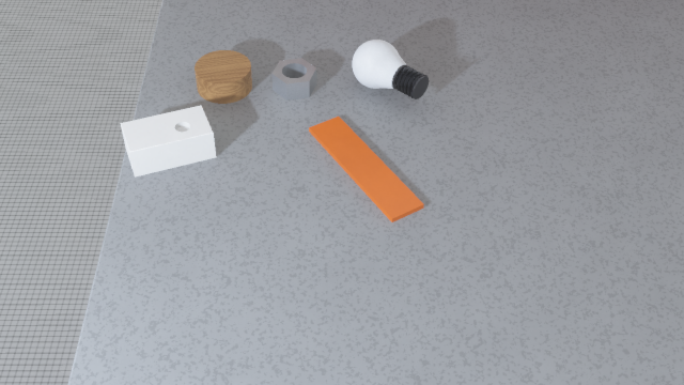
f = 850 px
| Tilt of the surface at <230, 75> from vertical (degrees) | 90° |
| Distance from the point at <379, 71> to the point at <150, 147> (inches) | 9.0 inches |
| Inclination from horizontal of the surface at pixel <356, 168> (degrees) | 1° |
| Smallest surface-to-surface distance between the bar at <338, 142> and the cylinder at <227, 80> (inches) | 3.2 inches |
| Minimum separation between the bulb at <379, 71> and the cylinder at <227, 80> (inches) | 3.9 inches |
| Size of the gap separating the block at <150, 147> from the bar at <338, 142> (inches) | 3.6 inches |
